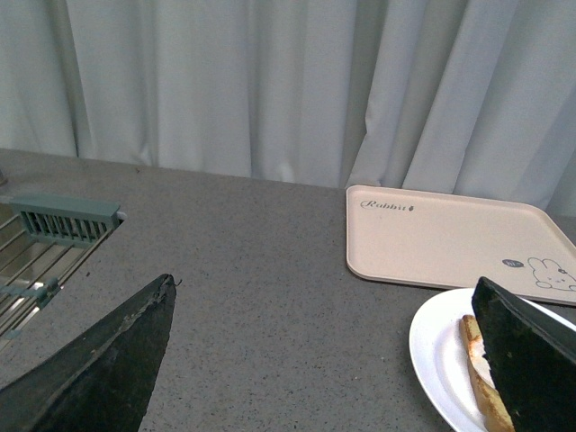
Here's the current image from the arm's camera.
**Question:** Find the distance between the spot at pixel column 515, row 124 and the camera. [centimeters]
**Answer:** 60.5 centimeters

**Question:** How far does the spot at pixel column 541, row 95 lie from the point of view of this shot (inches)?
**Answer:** 22.6 inches

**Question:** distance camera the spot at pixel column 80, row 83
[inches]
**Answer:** 27.5 inches

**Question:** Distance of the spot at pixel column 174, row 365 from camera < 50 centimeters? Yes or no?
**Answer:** yes

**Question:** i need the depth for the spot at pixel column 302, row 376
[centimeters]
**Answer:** 37.2 centimeters

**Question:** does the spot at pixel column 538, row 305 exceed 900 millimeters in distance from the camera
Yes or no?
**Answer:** no

